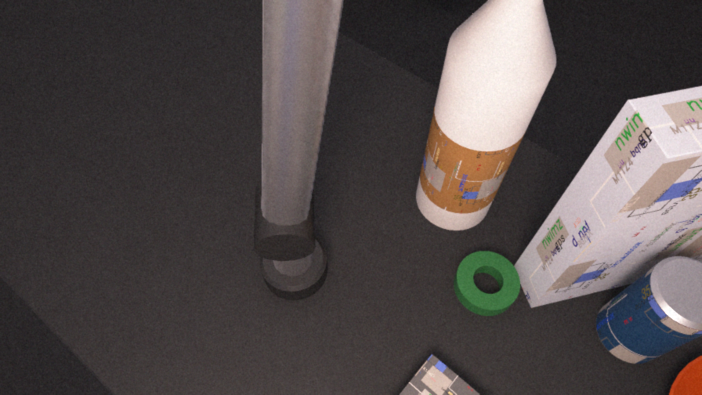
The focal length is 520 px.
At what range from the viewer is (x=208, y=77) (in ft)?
2.369

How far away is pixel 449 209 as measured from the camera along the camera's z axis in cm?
56.3

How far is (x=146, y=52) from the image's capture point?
0.746 metres

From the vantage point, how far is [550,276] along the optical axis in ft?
1.621

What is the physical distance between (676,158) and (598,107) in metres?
1.786

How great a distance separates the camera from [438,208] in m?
0.572

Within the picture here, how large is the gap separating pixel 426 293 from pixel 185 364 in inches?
10.25

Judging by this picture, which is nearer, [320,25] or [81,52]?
[320,25]

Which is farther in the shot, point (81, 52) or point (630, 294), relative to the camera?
point (81, 52)

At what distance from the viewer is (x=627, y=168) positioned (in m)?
0.353

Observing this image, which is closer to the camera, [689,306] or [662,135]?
[662,135]

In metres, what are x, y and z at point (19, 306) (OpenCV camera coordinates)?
(-0.972, 0.321, 1.516)

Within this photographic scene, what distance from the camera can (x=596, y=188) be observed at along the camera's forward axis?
0.393 metres

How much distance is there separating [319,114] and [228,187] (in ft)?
1.082

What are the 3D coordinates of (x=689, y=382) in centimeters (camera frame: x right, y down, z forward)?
(32.6, 17.7, 49.6)

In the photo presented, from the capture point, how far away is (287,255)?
0.467m

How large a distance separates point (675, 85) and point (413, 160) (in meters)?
1.811
